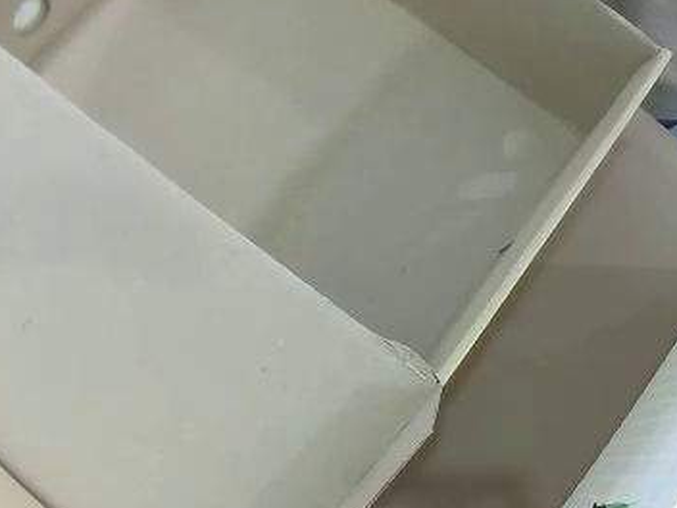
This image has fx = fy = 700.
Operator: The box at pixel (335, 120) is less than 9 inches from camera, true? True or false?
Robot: False
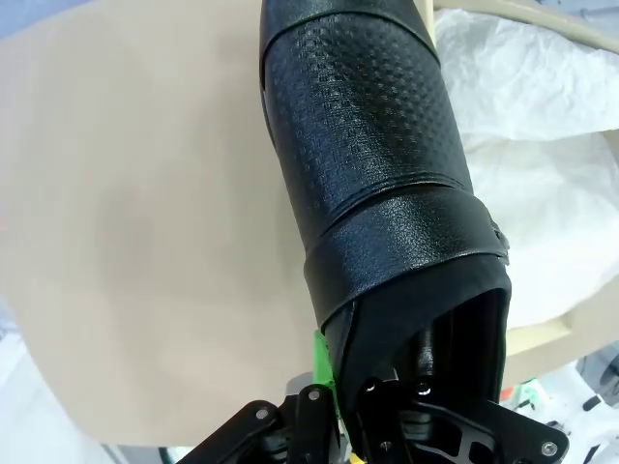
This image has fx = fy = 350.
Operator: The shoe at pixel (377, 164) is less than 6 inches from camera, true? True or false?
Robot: True
